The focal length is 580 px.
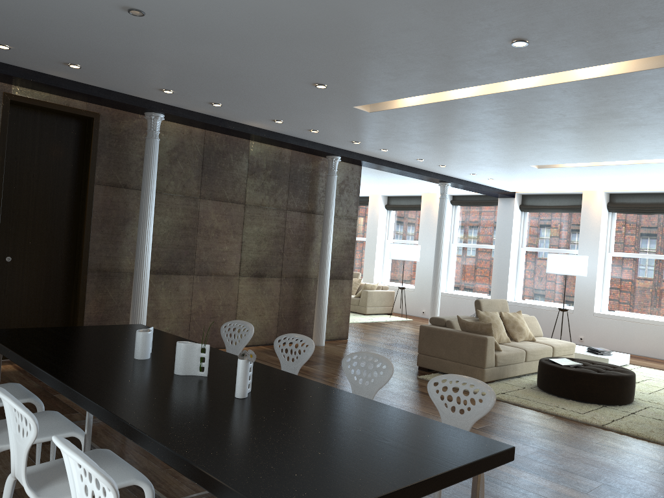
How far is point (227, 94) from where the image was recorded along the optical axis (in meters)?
5.99

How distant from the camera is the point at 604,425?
5.47 meters

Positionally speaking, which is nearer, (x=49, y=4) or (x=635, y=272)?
(x=49, y=4)

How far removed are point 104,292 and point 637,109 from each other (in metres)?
5.92

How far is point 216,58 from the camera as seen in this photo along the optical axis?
15.7ft

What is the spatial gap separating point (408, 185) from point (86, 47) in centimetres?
863

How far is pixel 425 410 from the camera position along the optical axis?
18.3 feet

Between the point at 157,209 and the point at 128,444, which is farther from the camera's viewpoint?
the point at 157,209

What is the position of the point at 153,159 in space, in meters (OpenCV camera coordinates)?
(-2.08, -1.04, 6.71)

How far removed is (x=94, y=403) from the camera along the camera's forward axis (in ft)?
8.27

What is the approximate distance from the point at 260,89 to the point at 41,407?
3.51 metres

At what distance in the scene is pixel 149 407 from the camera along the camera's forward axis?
98.8 inches

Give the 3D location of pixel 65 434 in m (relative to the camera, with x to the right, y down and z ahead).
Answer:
(-1.34, 0.93, 2.90)

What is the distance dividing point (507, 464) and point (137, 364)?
2.75 meters

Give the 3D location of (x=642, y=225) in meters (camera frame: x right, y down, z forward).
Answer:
(5.86, -0.45, 10.84)

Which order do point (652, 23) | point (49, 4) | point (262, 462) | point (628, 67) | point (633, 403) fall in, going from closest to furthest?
point (262, 462), point (652, 23), point (49, 4), point (628, 67), point (633, 403)

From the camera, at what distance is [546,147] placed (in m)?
7.35

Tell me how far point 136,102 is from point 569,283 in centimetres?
913

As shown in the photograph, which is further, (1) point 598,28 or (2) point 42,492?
(1) point 598,28

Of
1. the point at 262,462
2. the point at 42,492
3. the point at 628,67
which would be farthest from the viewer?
the point at 628,67

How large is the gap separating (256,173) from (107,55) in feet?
10.9

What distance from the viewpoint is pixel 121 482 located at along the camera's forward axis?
2.39m

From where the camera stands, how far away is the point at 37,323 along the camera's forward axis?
6.43 metres
